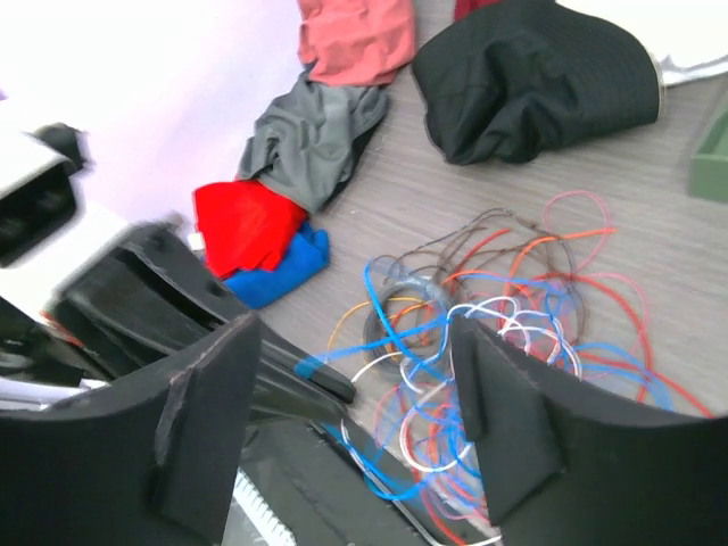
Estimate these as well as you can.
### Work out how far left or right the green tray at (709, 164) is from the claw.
Roughly 28 cm to the right.

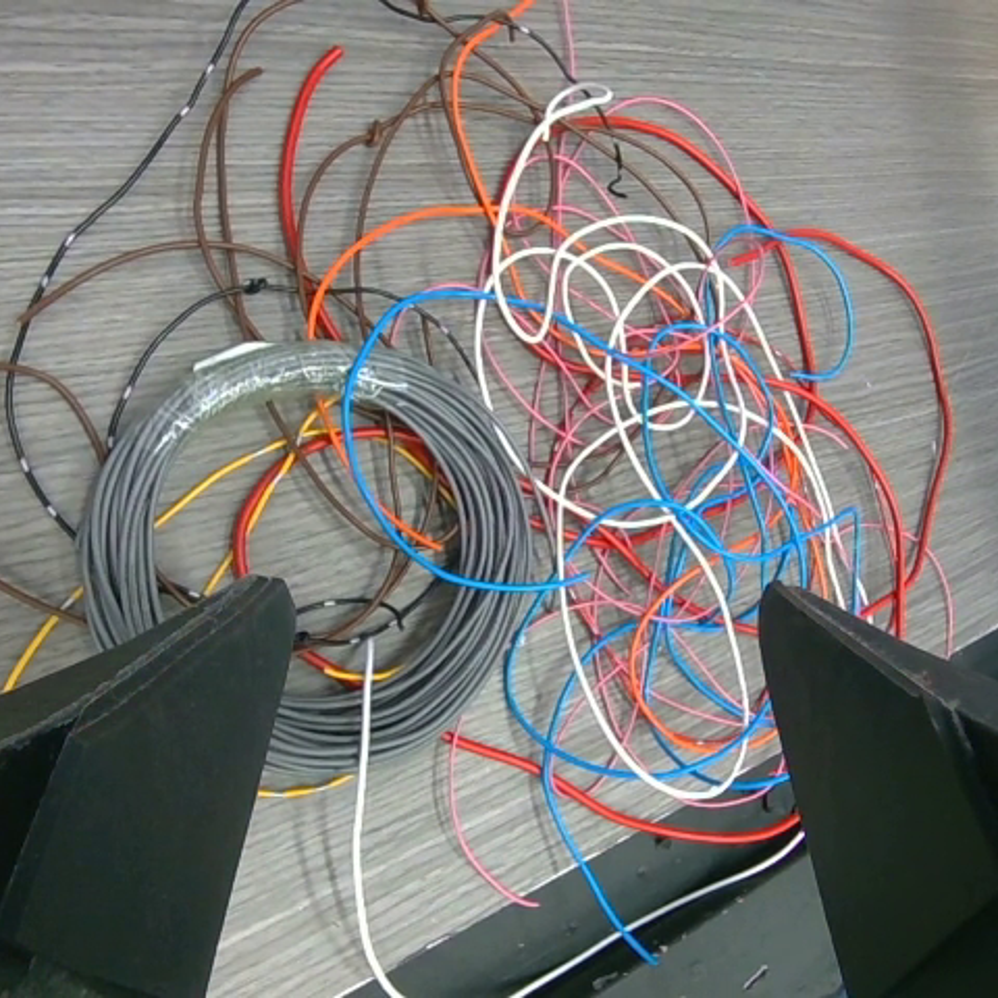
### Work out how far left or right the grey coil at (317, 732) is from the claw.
Roughly 6 cm to the left.

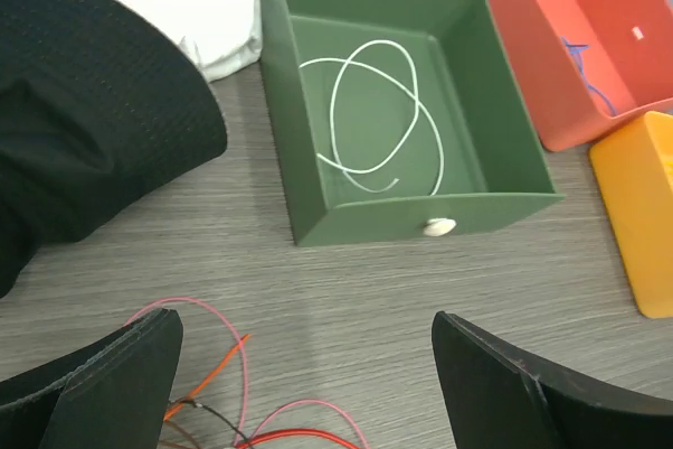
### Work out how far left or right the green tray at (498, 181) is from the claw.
Roughly 15 cm to the right.

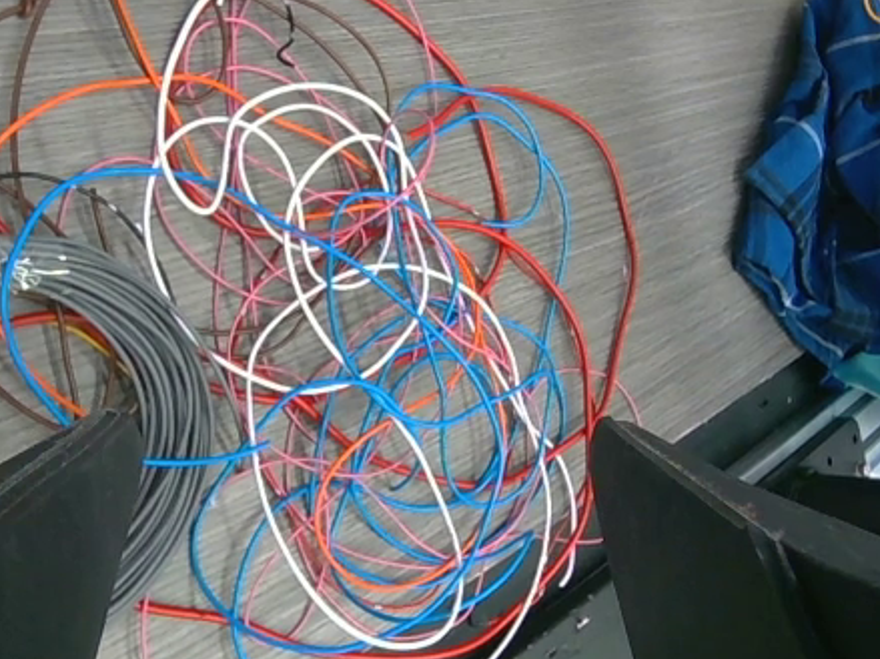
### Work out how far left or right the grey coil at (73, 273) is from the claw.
Roughly 8 cm to the left.

